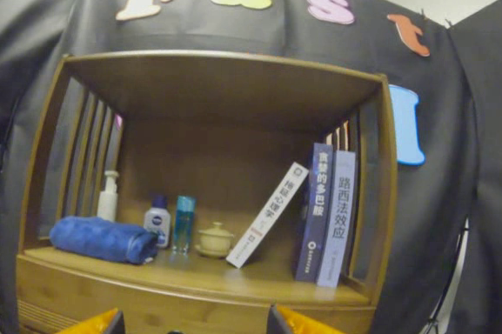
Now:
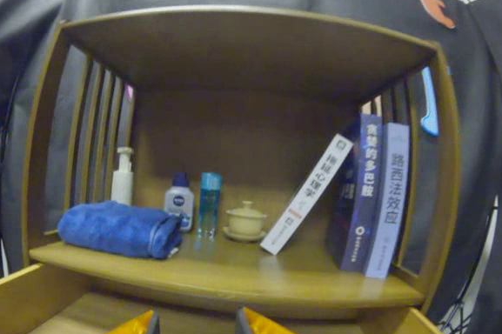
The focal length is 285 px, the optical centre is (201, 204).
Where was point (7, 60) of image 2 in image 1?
[11, 82]
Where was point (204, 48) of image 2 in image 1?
[184, 86]
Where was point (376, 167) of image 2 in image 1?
[326, 190]
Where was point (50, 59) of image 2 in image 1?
[53, 90]
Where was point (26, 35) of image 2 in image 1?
[29, 59]
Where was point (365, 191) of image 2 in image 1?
[316, 211]
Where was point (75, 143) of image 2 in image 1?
[69, 164]
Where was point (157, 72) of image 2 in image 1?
[143, 104]
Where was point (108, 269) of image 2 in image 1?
[91, 269]
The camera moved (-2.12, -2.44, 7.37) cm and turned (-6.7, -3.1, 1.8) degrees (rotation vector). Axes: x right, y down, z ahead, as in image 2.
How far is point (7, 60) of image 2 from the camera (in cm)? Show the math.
Same point in image 1: (11, 82)
Lens distortion: too large to triangulate
Depth by eye ≈ 58.9 cm
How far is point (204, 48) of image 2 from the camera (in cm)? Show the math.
Same point in image 1: (184, 86)
Lens distortion: too large to triangulate
Depth by eye ≈ 40.7 cm
